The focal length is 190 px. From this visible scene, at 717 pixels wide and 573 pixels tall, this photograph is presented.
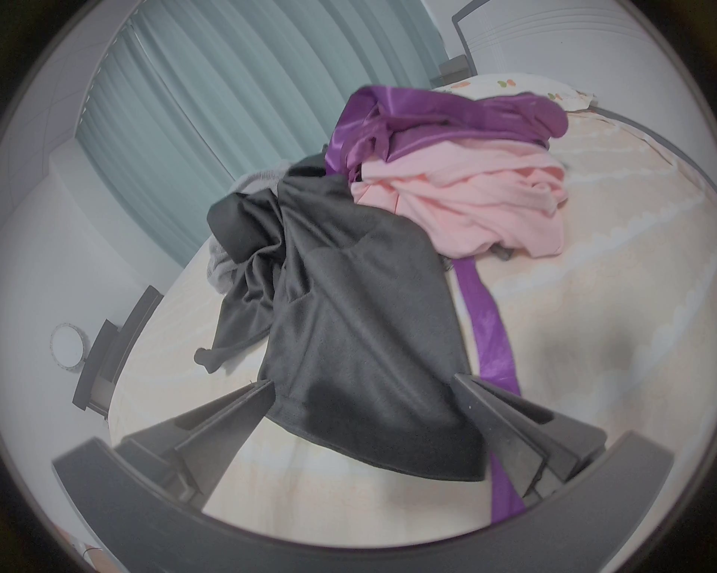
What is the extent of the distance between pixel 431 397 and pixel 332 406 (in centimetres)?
5.4

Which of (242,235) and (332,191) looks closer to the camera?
(332,191)

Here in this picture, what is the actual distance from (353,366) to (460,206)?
12.2 cm

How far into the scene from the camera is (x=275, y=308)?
164 mm

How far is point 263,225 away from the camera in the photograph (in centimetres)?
20.1

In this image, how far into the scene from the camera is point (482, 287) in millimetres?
105

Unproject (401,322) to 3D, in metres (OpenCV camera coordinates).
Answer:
(0.025, 0.020, 0.108)

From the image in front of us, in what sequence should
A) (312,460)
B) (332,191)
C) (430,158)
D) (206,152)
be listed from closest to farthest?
(312,460)
(430,158)
(332,191)
(206,152)

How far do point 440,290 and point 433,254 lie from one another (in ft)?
0.089

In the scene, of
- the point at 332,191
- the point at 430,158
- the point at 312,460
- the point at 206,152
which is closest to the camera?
the point at 312,460

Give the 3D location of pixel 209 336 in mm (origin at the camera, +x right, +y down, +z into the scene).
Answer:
(-212, 70, 230)

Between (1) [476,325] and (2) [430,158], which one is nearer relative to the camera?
(1) [476,325]

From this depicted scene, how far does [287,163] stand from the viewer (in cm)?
27.1

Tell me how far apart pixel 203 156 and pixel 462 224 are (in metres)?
1.863

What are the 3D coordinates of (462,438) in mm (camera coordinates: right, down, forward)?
(46, 67, 65)

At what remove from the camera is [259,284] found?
0.196 metres

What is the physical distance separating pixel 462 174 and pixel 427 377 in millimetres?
129

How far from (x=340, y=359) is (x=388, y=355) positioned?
1.31 inches

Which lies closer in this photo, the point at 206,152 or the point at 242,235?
the point at 242,235

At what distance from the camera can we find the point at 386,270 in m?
0.127

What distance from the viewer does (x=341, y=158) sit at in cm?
18.2

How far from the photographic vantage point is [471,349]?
0.090 metres

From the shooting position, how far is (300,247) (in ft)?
0.517
